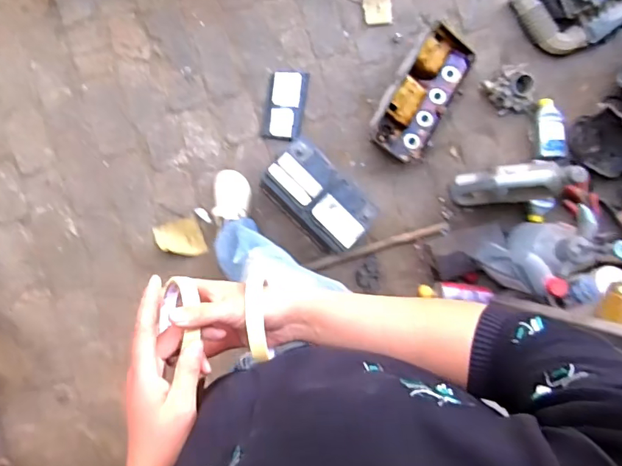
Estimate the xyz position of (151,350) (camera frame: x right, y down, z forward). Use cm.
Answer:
(-13.6, 9.9, 39.5)

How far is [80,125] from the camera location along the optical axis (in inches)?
51.48

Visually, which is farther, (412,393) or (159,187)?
(159,187)

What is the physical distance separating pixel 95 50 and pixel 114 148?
11.54 inches

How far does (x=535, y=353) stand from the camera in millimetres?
374

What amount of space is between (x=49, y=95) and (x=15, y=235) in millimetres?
421

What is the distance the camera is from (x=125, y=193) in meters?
1.336

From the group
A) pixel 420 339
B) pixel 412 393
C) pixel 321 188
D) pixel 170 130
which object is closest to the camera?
pixel 412 393

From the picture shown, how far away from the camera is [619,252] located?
1.120 meters

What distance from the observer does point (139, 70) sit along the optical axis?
132.5cm

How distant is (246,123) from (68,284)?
2.303 ft

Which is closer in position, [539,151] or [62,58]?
[62,58]

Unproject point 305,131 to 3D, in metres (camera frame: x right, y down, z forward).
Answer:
(-0.020, -0.311, 1.413)

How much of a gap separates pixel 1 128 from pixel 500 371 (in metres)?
1.419

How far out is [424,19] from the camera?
4.640 feet

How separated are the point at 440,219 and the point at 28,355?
1271 mm

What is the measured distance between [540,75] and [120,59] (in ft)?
4.209

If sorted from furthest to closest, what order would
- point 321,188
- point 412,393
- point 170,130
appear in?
point 170,130 > point 321,188 > point 412,393

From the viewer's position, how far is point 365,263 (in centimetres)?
141.3

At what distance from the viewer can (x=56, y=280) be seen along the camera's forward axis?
4.334ft

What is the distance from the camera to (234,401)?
14.90 inches

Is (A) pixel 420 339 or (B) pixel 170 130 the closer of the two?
(A) pixel 420 339

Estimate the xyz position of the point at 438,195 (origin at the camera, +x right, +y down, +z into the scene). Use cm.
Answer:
(38.1, -11.7, 146.0)
